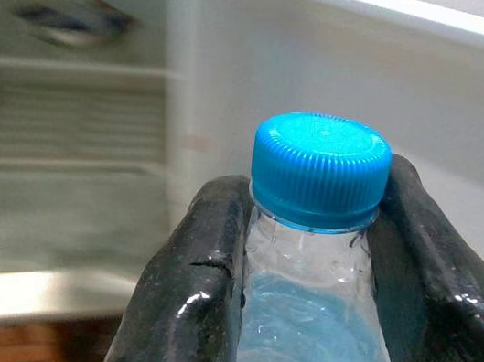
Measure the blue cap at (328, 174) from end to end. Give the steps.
Physical size ≈ 2.8 cm
Endpoints: (252, 159), (385, 186)
Apparent size = sqrt((385 - 252)^2 + (186 - 159)^2) = 136 px
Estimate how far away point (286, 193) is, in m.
0.070
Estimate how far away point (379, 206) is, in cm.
7.8
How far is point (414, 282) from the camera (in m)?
0.063
